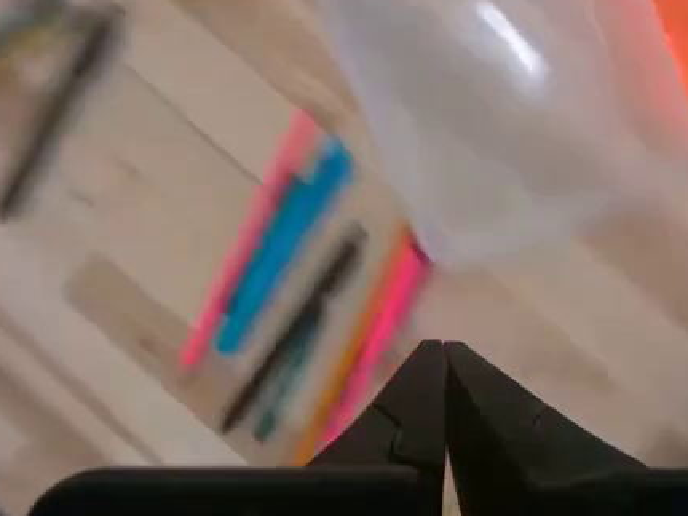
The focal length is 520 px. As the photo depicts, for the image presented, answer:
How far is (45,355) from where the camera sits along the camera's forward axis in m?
0.329

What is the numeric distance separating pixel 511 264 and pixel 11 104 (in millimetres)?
299

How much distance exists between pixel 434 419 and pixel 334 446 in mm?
15

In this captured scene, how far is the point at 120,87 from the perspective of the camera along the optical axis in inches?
12.01

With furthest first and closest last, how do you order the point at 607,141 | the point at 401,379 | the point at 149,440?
the point at 149,440
the point at 607,141
the point at 401,379

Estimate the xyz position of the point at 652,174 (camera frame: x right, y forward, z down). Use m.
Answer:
(0.157, 0.251, -0.042)

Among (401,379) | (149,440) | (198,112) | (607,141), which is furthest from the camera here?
(149,440)

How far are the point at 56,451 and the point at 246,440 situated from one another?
0.124 m

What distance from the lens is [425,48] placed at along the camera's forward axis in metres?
0.265

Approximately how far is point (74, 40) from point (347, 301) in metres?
0.212

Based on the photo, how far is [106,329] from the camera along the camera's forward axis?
31.9cm

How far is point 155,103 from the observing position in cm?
30.2

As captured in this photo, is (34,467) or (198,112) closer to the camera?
(198,112)

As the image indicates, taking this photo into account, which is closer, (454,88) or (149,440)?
(454,88)

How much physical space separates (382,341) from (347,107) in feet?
0.417

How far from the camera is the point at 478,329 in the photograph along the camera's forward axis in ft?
0.902

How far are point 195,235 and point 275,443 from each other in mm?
128

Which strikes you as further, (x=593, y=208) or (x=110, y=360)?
(x=110, y=360)

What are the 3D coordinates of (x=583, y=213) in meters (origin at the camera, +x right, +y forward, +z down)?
(0.124, 0.259, -0.023)

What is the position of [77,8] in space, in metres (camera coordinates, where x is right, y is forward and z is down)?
(-0.147, 0.306, -0.139)

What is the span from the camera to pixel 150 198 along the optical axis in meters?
0.307

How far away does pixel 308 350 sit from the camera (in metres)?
0.294

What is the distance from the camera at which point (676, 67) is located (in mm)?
221
